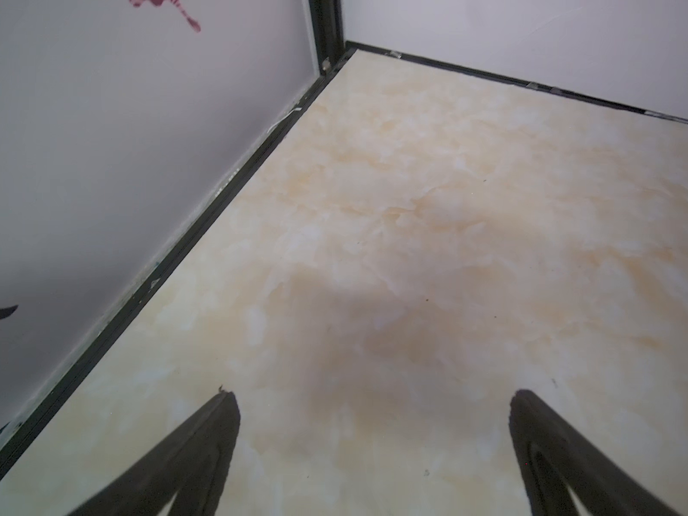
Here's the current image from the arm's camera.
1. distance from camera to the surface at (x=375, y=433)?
Approximately 16.3 centimetres.
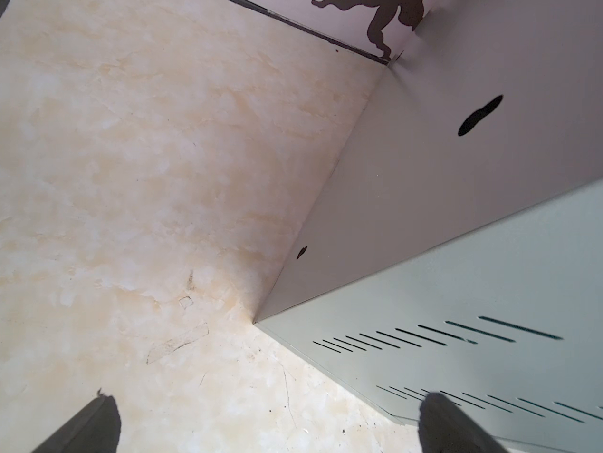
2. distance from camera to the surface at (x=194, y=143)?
Approximately 41.5 centimetres.
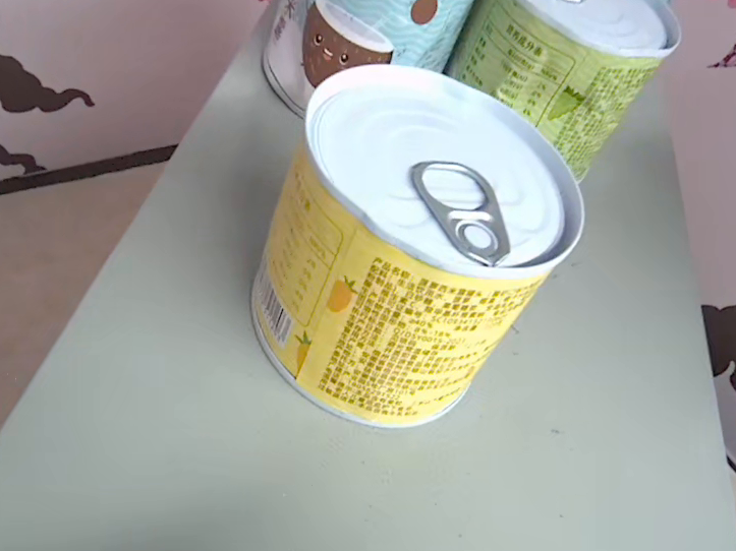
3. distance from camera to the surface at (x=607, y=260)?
Approximately 28.9 centimetres.
